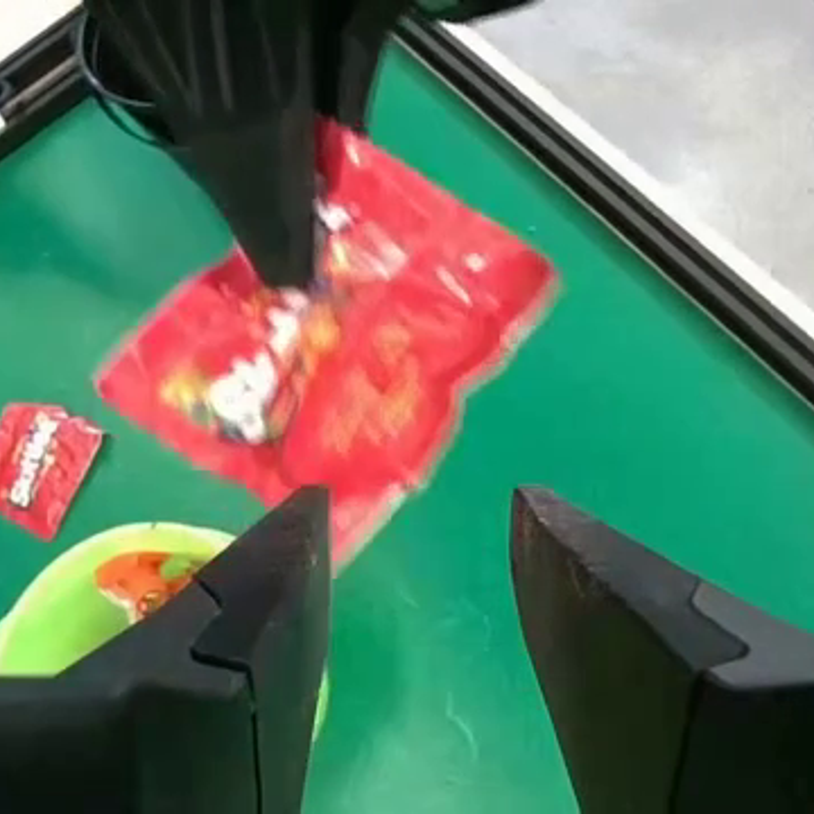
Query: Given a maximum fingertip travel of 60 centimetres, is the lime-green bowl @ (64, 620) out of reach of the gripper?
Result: no
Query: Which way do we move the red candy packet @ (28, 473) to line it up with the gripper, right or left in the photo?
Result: right
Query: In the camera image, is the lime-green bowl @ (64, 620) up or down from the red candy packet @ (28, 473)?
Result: down
